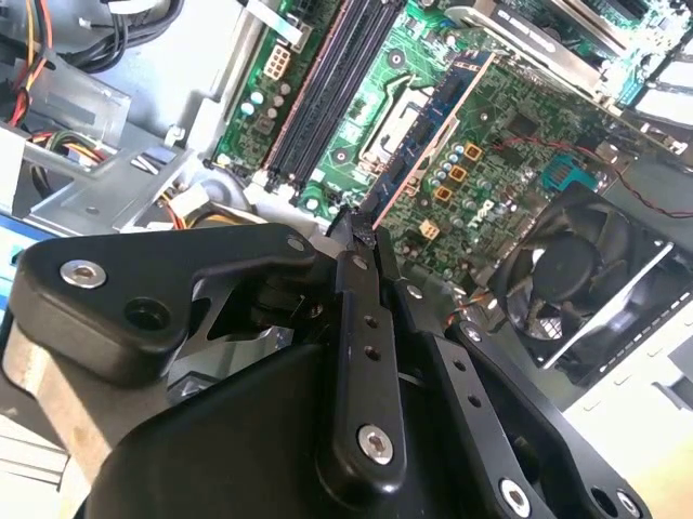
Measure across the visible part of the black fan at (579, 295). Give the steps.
Physical span ≈ 9.2 cm
Endpoints: (531, 357), (638, 222)
Apparent span = √((638 - 531)² + (357 - 222)²) = 172 px
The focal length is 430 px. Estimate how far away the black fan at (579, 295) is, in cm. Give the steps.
Distance = focal length · physical span / apparent span = 430 · 9.2 / 172 = 23.0 cm
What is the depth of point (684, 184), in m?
0.237
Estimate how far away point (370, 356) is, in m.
0.085
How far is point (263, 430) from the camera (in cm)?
6.5
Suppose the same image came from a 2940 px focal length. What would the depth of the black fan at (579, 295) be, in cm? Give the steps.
Distance = focal length · physical span / apparent span = 2940 · 9.2 / 172 = 157.3 cm
